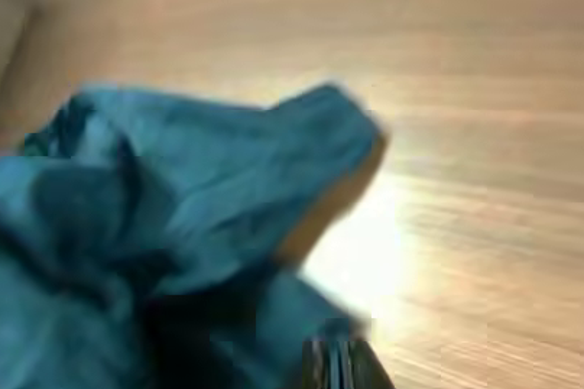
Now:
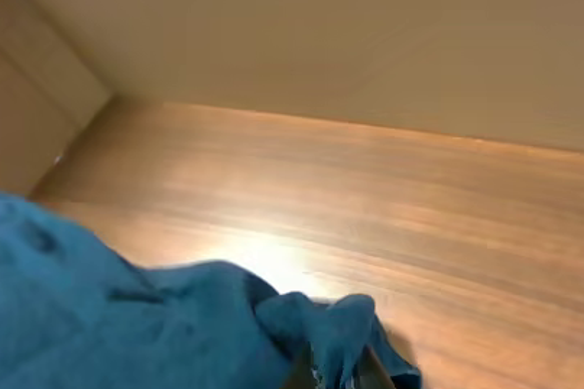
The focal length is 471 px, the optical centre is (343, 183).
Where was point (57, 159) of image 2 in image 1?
out of view
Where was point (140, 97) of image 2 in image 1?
[56, 3]
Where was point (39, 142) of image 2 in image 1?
out of view
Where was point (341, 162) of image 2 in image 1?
[284, 32]
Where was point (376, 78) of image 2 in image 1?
out of view
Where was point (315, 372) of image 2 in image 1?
on the gripper
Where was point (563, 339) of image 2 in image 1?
out of view
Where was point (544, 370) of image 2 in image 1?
out of view
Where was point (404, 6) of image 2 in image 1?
out of view
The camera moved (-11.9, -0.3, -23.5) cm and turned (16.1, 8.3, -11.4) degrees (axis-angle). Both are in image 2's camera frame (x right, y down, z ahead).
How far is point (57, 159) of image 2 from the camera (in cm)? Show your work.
Same point in image 1: out of view, so can't triangulate
Depth: about 100.4 cm
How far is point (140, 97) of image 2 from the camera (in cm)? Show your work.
Same point in image 1: (56, 3)
Lens distortion: small
Without the rotation = (56, 3) rotated by (-16.1, -8.3, 11.4) degrees = (14, 74)
Disparity in x = 14 - 140 = -126 px
Pixels from centre = 14 - 343 = -329 px
Depth = (focal length * move right - pixels from centre * move ahead) / disparity = (471 * (-11.9) - (-329) * (-23.5)) / (-126) = (-5604.9 - 7731.5) / (-126) = -13336.4 / (-126) = 105.8 cm
